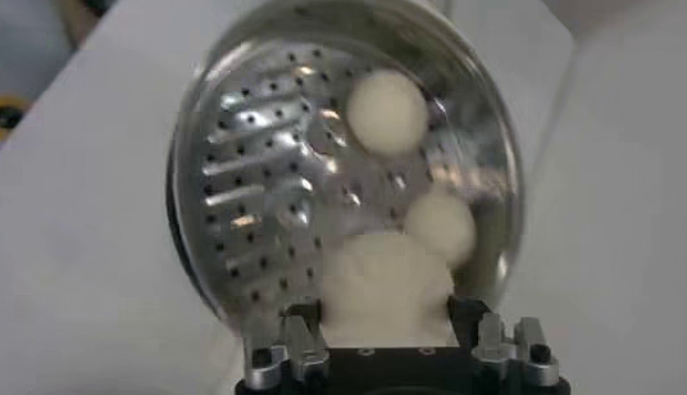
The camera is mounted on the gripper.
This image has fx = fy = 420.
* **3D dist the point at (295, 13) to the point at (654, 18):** 64 centimeters
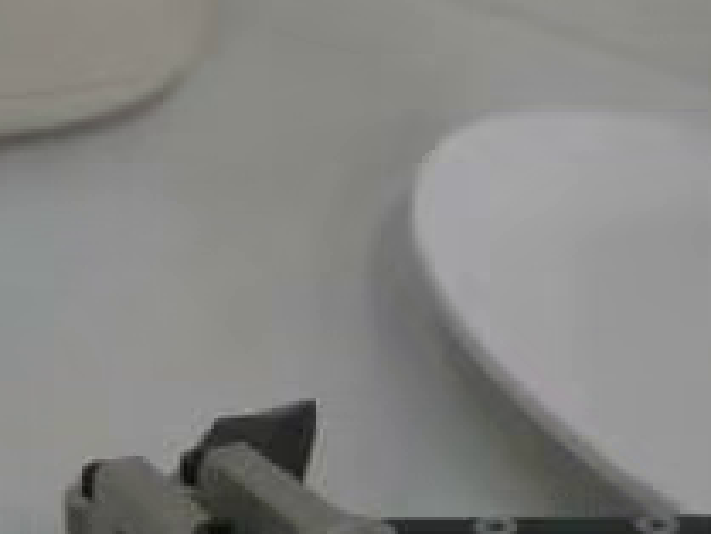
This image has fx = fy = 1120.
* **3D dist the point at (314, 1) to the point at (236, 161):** 23 centimeters
